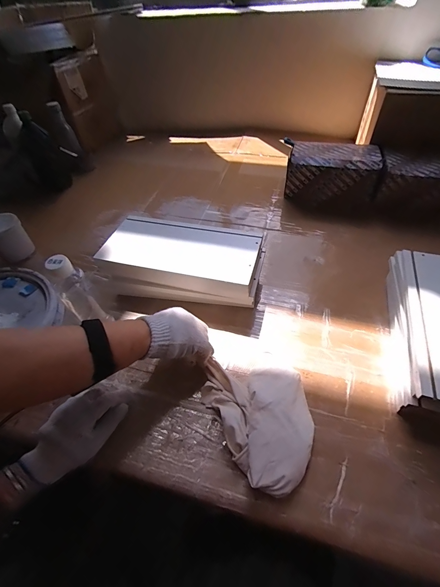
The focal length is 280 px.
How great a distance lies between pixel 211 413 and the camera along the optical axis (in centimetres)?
44.2

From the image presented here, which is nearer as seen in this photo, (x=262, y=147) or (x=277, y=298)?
(x=277, y=298)

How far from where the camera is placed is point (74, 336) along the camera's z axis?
12.91 inches

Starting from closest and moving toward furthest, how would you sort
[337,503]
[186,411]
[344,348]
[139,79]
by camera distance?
[337,503], [186,411], [344,348], [139,79]

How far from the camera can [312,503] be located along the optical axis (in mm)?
360

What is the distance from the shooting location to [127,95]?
1.173m

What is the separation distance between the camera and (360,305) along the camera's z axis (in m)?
0.585

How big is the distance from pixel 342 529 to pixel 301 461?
0.085 meters

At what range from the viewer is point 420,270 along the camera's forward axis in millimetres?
510

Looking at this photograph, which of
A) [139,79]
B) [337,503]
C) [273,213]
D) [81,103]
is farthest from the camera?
[139,79]

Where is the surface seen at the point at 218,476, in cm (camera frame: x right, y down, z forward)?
(-0.2, 25.0, 38.3)

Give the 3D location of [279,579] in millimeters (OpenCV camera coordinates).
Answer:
(83, 397, 390)

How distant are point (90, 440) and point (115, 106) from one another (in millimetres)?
1251

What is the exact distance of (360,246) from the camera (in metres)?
0.710

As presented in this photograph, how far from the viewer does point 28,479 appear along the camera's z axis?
364 millimetres

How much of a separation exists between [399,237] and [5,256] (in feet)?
3.427

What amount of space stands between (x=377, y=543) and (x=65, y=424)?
42.0cm

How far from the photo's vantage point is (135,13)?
102.0 cm

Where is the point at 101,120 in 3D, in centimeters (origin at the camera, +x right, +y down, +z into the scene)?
(-47.7, -69.4, 112.8)

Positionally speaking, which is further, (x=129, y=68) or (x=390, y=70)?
(x=129, y=68)

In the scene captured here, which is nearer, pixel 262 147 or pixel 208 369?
pixel 208 369

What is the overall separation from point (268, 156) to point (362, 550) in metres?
1.071

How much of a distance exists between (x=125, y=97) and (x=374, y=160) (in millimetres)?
1027
